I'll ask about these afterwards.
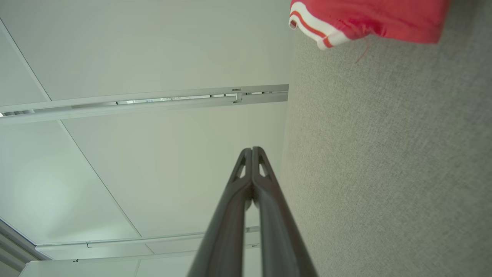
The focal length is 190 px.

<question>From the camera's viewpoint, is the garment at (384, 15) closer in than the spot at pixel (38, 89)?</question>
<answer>Yes</answer>
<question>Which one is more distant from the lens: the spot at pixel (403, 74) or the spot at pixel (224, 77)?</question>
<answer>The spot at pixel (224, 77)</answer>
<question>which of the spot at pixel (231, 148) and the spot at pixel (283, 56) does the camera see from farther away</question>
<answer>The spot at pixel (231, 148)</answer>
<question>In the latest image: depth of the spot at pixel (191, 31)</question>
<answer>65.5 cm</answer>
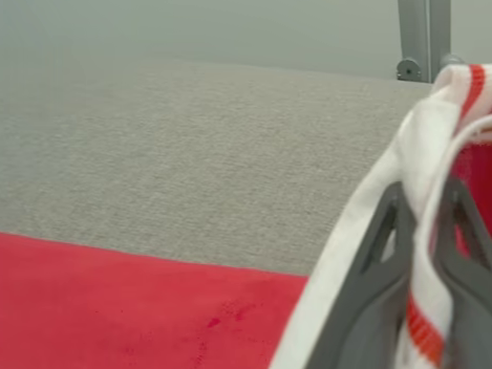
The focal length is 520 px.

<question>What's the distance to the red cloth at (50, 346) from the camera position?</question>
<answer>26.6 cm</answer>
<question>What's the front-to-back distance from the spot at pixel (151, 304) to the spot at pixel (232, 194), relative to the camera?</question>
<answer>6.1 cm</answer>
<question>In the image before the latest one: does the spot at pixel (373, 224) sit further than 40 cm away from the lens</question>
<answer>No</answer>
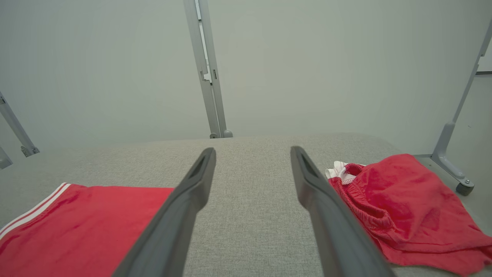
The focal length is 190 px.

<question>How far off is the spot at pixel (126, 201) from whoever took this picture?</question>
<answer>28.7 cm</answer>
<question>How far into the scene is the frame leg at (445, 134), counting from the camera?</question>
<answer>75.9 cm</answer>
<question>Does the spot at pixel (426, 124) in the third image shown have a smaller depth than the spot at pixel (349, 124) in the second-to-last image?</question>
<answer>No</answer>
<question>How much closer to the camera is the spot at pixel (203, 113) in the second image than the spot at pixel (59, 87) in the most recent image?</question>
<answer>38.1 cm</answer>
